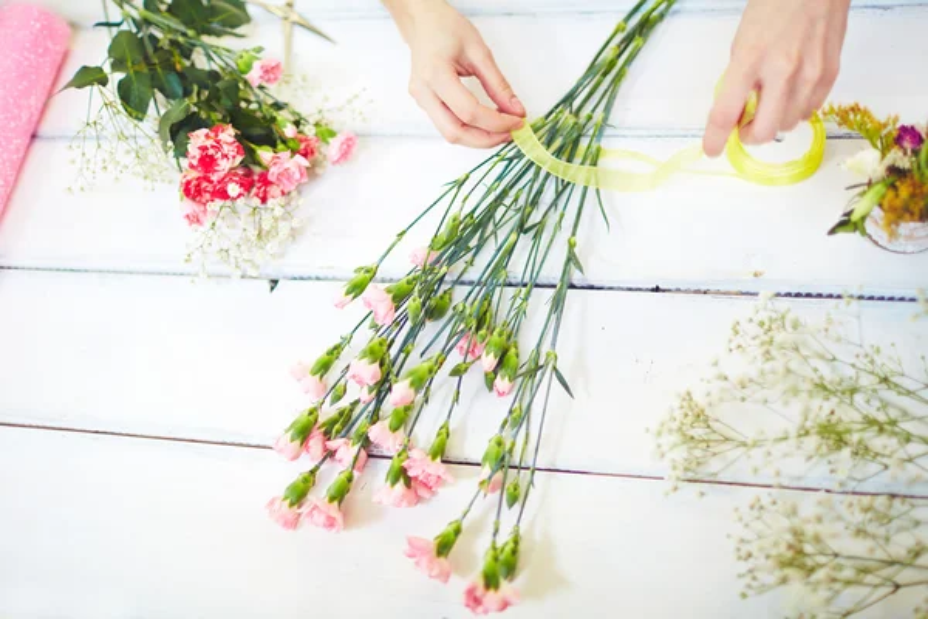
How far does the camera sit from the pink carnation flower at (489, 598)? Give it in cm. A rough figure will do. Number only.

81

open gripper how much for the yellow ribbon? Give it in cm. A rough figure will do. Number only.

2

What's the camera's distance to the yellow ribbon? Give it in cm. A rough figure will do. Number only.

99

